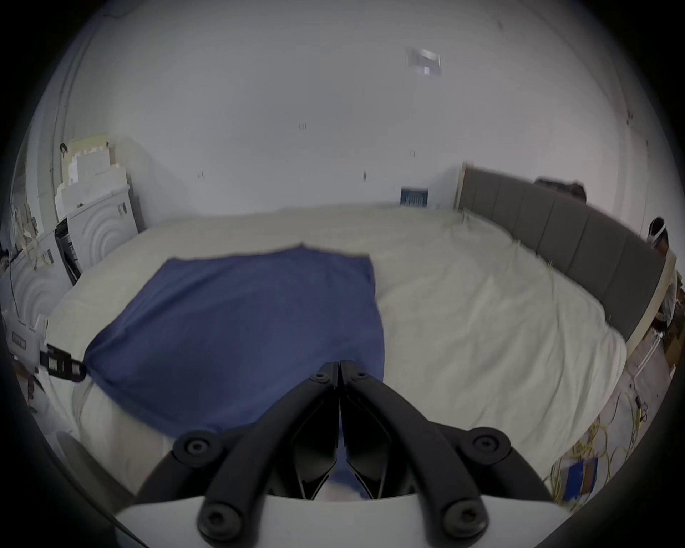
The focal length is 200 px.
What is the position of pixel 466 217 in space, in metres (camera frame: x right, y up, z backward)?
(0.620, 0.286, -0.872)

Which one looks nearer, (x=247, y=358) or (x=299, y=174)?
(x=247, y=358)

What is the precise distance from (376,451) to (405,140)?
49.30 inches

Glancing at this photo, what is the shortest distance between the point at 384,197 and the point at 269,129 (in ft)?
2.482

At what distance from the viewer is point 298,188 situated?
3.453ft

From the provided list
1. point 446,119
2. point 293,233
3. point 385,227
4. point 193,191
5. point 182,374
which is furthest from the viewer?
point 193,191

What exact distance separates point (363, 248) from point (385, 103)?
0.894 m

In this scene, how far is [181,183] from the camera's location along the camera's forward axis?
929mm

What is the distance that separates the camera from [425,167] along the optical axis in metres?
1.032

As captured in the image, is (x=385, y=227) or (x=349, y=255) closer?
(x=349, y=255)

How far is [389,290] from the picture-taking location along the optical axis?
0.429 m

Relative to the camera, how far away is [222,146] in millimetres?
867

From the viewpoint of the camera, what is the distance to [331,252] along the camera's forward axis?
20.59 inches

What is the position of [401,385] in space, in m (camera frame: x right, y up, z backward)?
(0.083, -0.157, -0.252)

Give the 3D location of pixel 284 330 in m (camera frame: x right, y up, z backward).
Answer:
(-0.099, -0.096, -0.328)

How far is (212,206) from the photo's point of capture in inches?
40.97

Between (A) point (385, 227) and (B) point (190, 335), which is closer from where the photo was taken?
(B) point (190, 335)

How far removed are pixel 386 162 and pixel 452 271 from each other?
0.808 meters

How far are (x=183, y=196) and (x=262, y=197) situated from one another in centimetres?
56.2

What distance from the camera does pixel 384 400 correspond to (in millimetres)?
67

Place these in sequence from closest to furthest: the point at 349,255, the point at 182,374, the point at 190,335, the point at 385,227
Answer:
the point at 182,374 → the point at 190,335 → the point at 349,255 → the point at 385,227

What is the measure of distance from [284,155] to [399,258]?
0.863 metres

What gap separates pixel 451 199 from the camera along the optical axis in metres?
1.142
